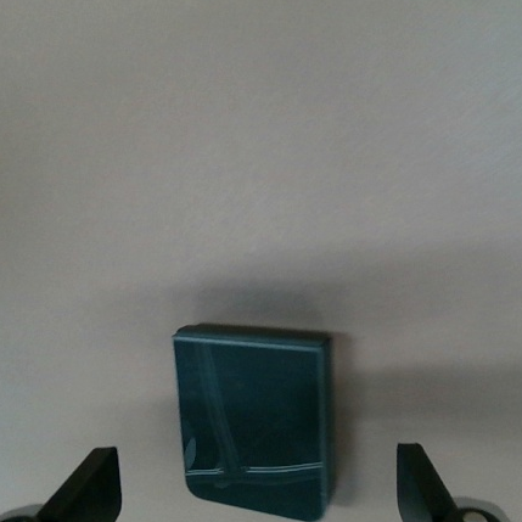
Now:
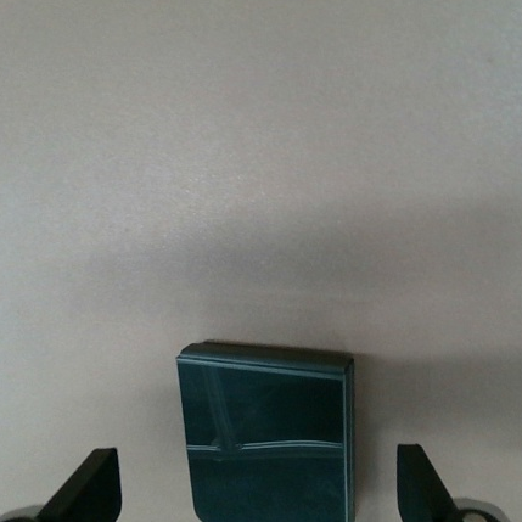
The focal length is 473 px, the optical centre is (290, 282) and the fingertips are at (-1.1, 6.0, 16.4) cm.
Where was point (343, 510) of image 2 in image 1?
[321, 478]
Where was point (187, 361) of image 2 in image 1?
[183, 339]
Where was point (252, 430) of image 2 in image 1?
[239, 402]
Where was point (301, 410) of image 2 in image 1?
[282, 382]
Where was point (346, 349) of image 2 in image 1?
[325, 329]
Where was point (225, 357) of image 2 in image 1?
[216, 335]
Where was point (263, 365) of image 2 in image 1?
[249, 341]
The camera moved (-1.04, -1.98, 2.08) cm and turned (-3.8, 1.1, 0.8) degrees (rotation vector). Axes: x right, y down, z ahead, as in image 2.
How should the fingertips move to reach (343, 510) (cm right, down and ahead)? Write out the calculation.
In image 1: (321, 478)
Lens distortion: small
With the camera's turn undone = (321, 478) rotated by (3.8, -1.1, -0.8) degrees = (314, 442)
Parallax in y = 442 - 510 = -68 px
Pixels from centre = 442 - 282 = 160 px
Depth = (focal length · move down - pixels from centre · move ahead) / parallax = (473 · (-1.98) - 160 · 2.08) / (-68) = (-936.54 - 332.8) / (-68) = -1269.34 / (-68) = 18.7 cm
Right of the camera = (x - centre x) · depth / focal length = (343 - 290) · 18.7 / 473 = 2.1 cm
Down from the camera = (y - centre y) · depth / focal length = (510 - 282) · 18.7 / 473 = 9.0 cm
From the fingertips = (right, down, depth) - fingertips = (2.1, 9.0, 18.7) - (-1.1, 6.0, 16.4) = (3.2, 3.0, 2.3) cm
Between the fingers? no
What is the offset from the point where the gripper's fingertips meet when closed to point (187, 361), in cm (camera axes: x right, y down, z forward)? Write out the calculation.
In image 1: (183, 339)
Lens distortion: small
With the camera's turn undone = (183, 339) rotated by (3.8, -1.1, -0.8) degrees = (175, 309)
Parallax in y = 309 - 361 = -52 px
Pixels from centre = 309 - 282 = 27 px
Depth = (focal length · move down - pixels from centre · move ahead) / parallax = (473 · (-1.98) - 27 · 2.08) / (-52) = (-936.54 - 56.16) / (-52) = -992.7 / (-52) = 19.1 cm
Right of the camera = (x - centre x) · depth / focal length = (187 - 290) · 19.1 / 473 = -4.2 cm
Down from the camera = (y - centre y) · depth / focal length = (361 - 282) · 19.1 / 473 = 3.2 cm
From the fingertips = (right, down, depth) - fingertips = (-4.2, 3.2, 19.1) - (-1.1, 6.0, 16.4) = (-3.1, -2.8, 2.7) cm
Between the fingers? no
